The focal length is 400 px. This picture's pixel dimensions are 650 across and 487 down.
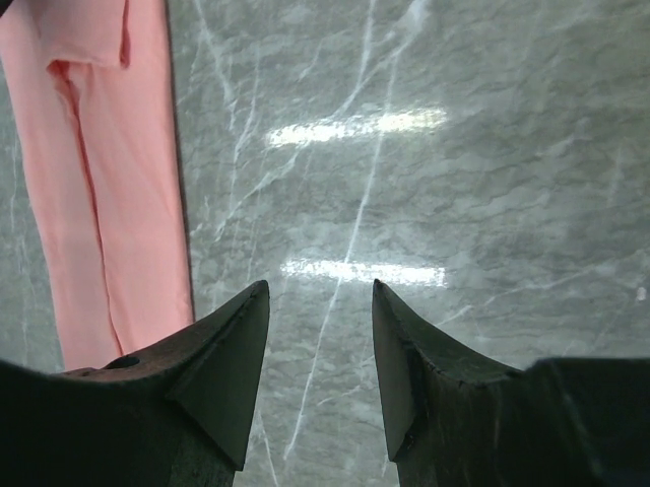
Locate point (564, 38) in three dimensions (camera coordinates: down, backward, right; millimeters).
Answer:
(-97, -187, 110)

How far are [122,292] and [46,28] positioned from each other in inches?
10.07

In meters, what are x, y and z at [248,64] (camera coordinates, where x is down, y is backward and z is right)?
(-0.121, -0.272, -0.058)

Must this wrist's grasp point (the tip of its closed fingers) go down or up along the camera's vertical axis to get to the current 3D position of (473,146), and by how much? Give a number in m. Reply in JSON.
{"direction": "up", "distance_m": 0.070}

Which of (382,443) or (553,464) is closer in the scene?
(553,464)

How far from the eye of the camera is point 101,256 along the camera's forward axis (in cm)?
40.7

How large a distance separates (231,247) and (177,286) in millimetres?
79

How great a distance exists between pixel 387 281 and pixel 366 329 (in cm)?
4.0

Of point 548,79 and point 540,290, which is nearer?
point 548,79

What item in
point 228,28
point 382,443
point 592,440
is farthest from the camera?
point 382,443

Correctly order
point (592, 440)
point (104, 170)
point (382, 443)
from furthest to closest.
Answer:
point (104, 170) → point (382, 443) → point (592, 440)

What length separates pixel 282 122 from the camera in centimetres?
27.0

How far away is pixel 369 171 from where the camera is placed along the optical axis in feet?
0.817

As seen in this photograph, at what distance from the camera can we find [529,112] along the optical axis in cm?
20.1

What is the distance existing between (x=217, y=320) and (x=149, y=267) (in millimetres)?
302

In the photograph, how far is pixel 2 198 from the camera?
0.477 meters

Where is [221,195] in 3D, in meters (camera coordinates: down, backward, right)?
(-0.036, -0.311, -0.086)

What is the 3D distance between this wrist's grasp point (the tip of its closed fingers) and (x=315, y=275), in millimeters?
138

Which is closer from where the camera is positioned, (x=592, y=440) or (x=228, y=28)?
(x=592, y=440)

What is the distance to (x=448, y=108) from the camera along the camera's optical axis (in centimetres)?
21.9

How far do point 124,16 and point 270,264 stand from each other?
230mm

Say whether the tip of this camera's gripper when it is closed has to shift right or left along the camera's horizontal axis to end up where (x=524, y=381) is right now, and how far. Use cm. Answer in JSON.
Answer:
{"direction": "right", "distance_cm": 2.3}

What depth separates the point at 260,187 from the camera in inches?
11.47

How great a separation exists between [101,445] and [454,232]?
21.1 centimetres

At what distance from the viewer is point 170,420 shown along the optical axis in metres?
0.062

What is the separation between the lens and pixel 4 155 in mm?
451

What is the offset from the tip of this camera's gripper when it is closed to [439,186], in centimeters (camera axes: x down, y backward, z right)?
(-5.0, -8.2, 6.7)
